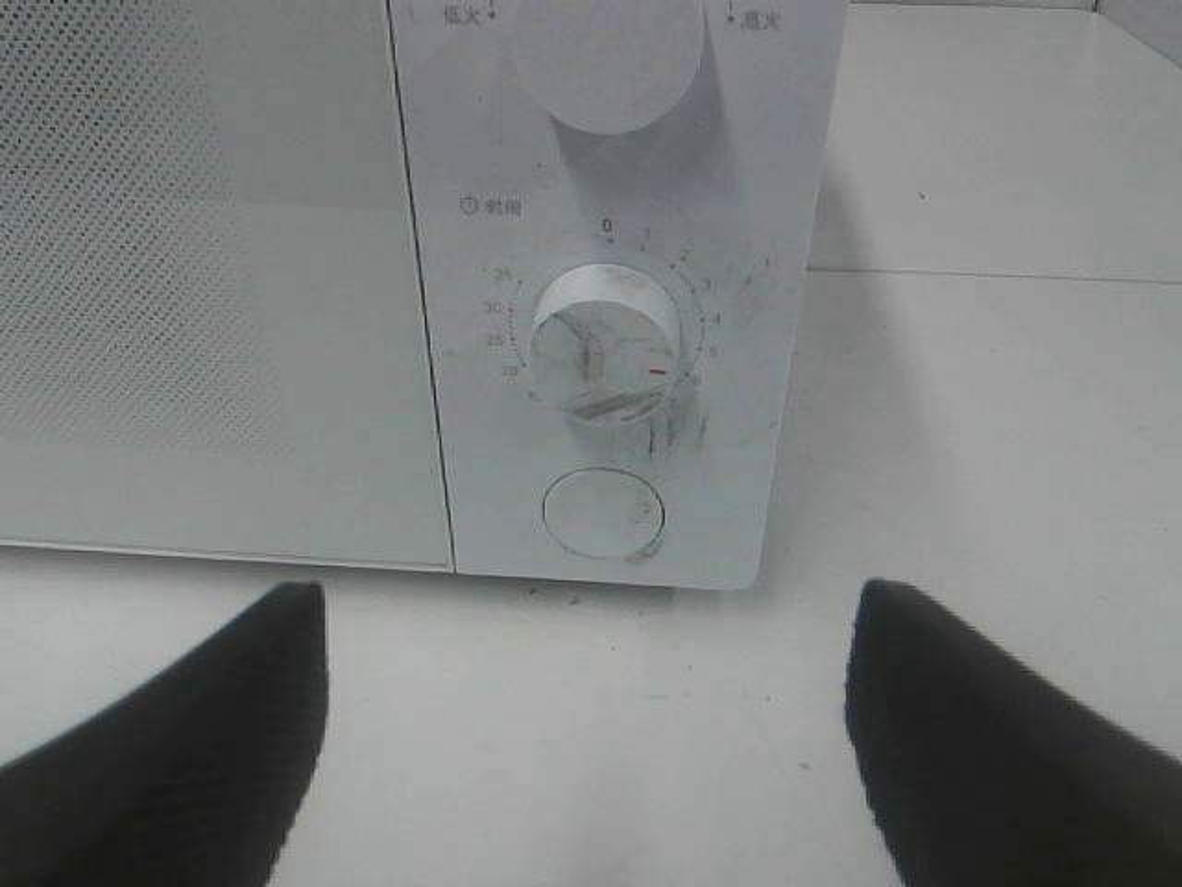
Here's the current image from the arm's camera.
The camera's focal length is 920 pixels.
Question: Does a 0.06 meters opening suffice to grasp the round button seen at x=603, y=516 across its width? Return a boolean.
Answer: true

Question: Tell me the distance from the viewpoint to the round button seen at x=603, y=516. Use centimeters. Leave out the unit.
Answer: 26.9

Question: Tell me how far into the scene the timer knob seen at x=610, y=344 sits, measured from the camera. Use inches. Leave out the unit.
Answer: 8.5

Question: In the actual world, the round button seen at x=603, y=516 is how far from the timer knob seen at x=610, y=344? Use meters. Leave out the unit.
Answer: 0.072

